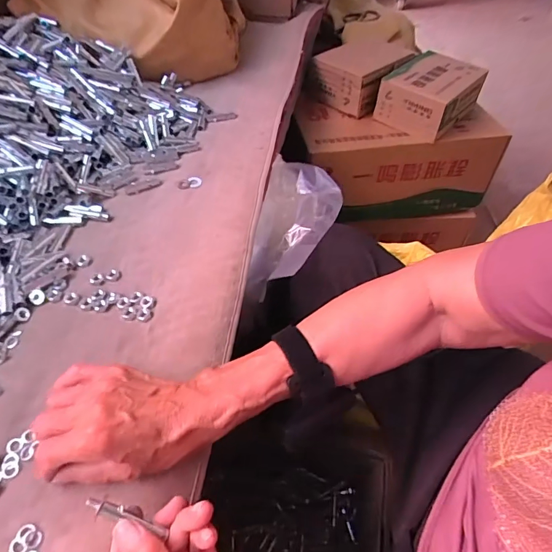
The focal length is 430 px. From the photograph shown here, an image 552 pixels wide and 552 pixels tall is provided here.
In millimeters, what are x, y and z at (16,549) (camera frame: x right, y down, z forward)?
(-178, 188, 293)

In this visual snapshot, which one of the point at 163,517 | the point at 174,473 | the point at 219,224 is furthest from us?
the point at 219,224

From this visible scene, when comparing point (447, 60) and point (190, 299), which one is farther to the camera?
point (447, 60)

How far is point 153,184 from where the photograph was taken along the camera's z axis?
1.762 ft

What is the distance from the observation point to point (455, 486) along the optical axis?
34.5 cm

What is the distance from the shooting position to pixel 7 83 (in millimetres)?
520

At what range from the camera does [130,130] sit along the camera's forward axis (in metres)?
0.566

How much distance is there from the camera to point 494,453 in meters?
0.290

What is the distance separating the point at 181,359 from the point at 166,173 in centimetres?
26.7

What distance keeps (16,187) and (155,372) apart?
284 mm

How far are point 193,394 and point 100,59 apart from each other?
514mm

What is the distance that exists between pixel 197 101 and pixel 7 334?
0.425 meters

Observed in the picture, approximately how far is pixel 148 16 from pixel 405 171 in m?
0.490

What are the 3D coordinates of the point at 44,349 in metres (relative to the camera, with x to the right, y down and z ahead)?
(-0.214, 0.068, 0.395)

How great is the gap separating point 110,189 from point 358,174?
44.0 cm

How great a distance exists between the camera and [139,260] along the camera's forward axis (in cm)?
46.3

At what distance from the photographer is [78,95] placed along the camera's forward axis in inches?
21.91

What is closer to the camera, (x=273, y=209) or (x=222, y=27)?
(x=273, y=209)

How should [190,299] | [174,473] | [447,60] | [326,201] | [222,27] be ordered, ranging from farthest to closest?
[447,60] > [222,27] > [326,201] > [190,299] > [174,473]

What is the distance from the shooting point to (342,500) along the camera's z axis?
66.7 cm

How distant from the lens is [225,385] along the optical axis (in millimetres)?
323

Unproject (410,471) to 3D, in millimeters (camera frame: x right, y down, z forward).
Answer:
(133, 194, 422)

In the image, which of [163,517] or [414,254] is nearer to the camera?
[163,517]
